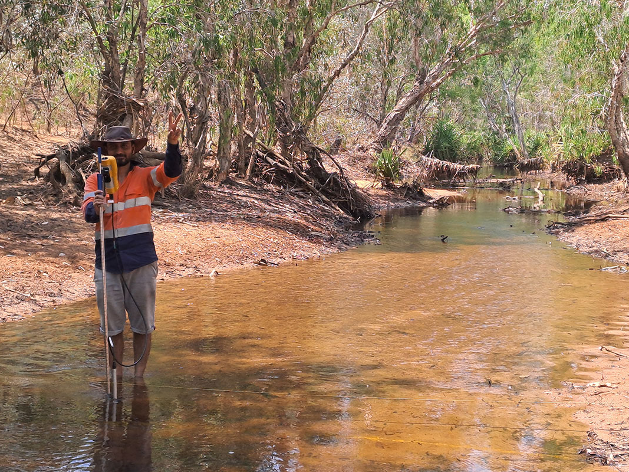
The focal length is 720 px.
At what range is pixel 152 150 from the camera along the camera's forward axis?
49.8 feet

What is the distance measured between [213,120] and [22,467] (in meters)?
11.5

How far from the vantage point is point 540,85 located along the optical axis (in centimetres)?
4605

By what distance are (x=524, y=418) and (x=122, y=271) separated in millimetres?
2998

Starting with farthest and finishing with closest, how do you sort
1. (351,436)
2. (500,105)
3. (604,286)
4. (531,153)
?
(500,105), (531,153), (604,286), (351,436)

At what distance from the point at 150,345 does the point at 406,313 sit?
358 cm

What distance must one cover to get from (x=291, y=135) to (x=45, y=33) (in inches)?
247

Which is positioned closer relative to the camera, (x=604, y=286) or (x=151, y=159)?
(x=604, y=286)

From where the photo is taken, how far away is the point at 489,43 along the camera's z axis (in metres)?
27.9

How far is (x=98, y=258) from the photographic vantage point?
525 cm

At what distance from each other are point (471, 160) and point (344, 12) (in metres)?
16.9

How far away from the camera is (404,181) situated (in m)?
26.6

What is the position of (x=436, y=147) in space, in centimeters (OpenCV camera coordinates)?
(554, -403, 3280)

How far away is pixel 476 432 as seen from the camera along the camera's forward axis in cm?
473

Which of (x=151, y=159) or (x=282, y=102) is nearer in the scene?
(x=151, y=159)

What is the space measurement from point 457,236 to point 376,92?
81.4 ft

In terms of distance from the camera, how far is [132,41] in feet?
40.6

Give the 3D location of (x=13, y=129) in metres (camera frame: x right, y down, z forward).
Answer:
(-7.07, -2.50, 17.04)

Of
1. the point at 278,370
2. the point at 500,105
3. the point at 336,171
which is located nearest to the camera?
the point at 278,370

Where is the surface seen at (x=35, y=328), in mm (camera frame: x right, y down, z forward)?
(-2703, 900, 7037)

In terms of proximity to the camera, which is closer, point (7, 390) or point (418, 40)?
point (7, 390)

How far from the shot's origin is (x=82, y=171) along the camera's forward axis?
1248cm

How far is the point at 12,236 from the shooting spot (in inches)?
387
